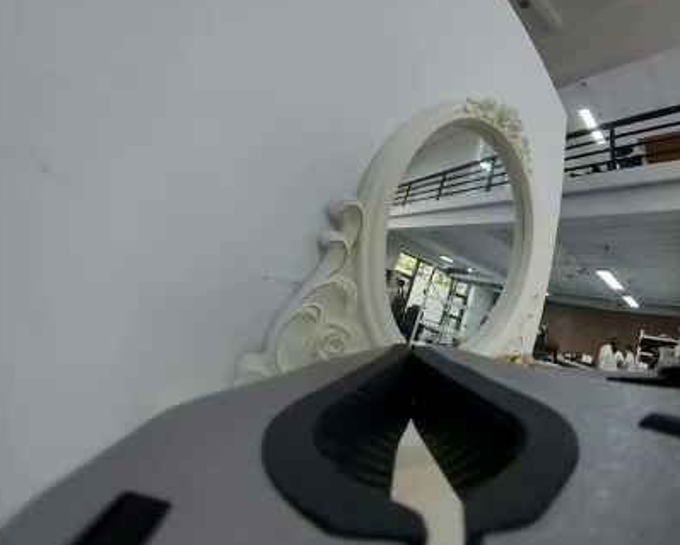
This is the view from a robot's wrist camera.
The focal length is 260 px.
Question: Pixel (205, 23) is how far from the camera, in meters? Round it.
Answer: 0.33 m

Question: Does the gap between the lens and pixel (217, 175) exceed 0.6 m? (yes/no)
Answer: no

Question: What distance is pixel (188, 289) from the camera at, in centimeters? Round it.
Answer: 40 cm

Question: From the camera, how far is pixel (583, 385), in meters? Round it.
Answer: 0.06 m

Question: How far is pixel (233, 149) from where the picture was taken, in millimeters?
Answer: 392 mm

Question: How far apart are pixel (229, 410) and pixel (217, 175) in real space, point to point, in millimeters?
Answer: 403 mm

